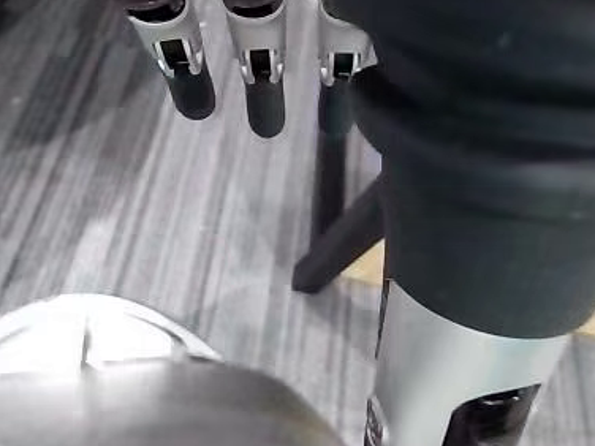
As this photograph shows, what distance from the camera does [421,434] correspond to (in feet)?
0.277

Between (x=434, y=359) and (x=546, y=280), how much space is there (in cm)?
2.2

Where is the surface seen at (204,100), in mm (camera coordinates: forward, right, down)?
(205, -38, -51)

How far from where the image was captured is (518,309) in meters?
0.062

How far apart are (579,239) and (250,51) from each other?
0.131 metres

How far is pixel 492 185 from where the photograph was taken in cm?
5.1

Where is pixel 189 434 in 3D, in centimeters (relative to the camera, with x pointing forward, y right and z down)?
(15.6, -3.6, 7.0)

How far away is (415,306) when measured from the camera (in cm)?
6.9

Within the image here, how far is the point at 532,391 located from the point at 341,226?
393 millimetres

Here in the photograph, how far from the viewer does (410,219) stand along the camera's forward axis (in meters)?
0.061

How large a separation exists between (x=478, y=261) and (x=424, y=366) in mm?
24

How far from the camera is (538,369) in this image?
72 millimetres

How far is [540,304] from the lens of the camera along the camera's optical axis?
0.202 ft

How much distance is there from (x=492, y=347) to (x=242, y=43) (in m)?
0.126

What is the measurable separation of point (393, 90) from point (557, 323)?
0.133 feet

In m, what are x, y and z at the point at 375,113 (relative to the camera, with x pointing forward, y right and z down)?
(0.058, 0.009, -0.013)

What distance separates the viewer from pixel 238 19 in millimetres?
139

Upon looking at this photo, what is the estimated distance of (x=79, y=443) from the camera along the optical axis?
0.161 meters
